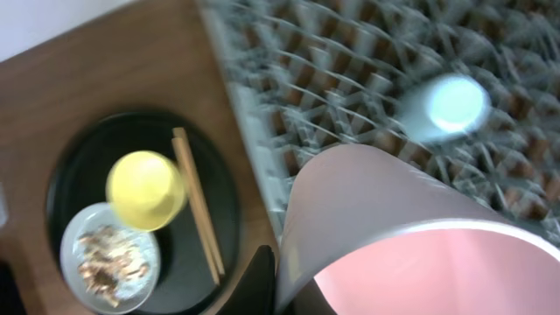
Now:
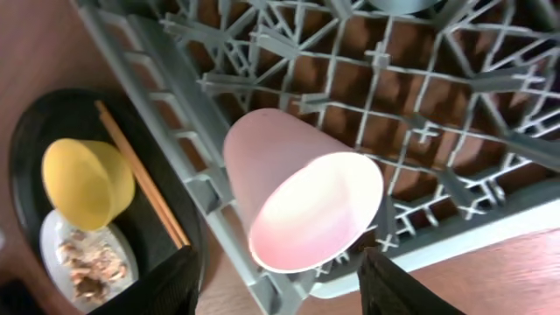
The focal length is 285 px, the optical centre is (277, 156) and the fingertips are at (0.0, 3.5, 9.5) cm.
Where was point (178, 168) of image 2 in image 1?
[270, 199]
